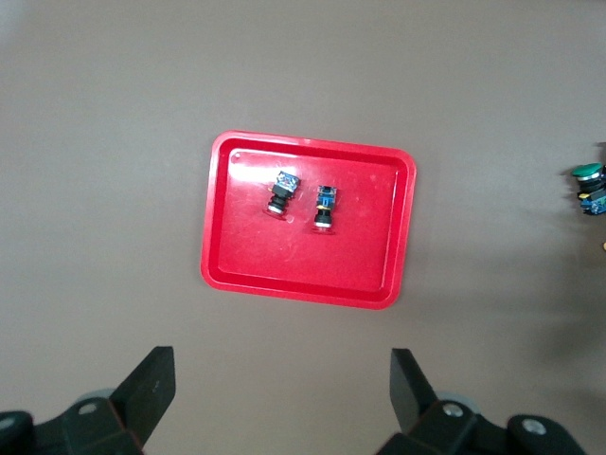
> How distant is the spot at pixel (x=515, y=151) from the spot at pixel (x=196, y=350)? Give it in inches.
approx. 25.5 in
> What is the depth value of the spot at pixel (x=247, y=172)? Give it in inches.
approx. 24.6 in
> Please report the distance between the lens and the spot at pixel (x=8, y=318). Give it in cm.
approx. 66.2 cm
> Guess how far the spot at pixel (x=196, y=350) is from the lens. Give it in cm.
approx. 65.5 cm
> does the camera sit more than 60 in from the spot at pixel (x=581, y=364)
no
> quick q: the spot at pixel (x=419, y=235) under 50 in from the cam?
yes
